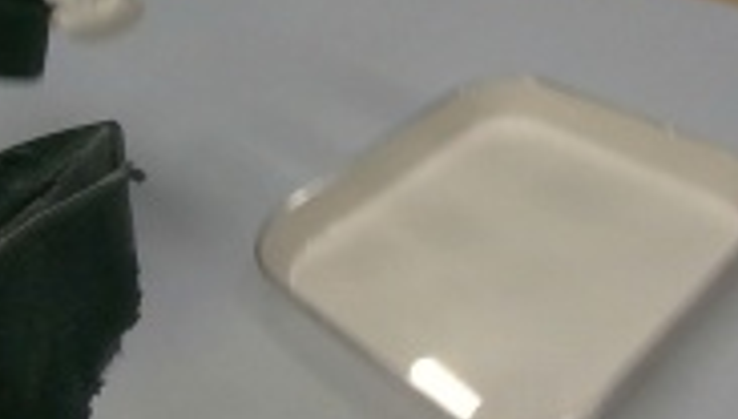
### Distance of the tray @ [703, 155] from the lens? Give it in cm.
Roughly 32.3 centimetres from the viewpoint.

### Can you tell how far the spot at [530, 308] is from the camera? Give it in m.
Close to 0.304 metres.

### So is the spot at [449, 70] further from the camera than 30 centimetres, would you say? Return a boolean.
true

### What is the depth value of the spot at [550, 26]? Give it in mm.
Its depth is about 451 millimetres.

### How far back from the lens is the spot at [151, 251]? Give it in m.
I'd say 0.374 metres.

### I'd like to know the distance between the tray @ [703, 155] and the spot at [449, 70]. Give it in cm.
About 15.2 centimetres.

